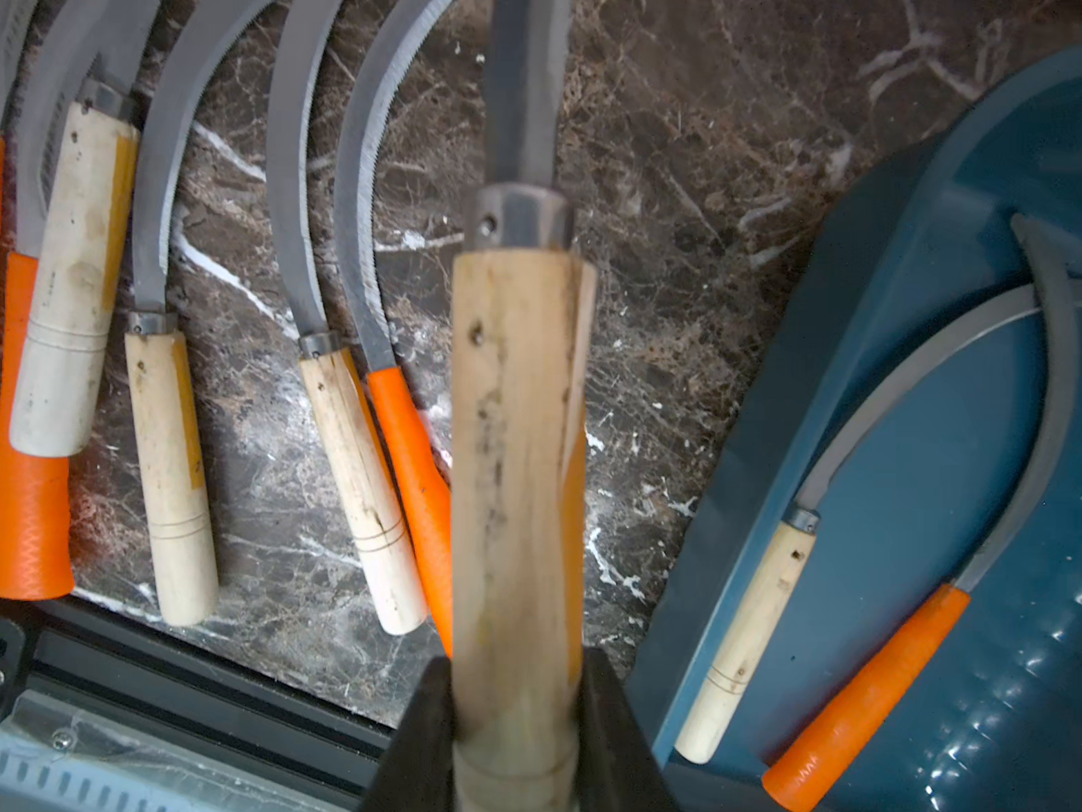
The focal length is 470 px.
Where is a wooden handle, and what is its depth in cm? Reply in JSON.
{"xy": [157, 353], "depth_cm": 19.1}
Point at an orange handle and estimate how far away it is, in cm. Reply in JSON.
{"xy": [812, 765], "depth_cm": 25.1}
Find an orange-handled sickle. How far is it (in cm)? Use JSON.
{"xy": [28, 503], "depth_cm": 20.6}
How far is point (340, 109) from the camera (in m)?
0.186
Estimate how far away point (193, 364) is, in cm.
21.2
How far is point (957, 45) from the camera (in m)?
0.188
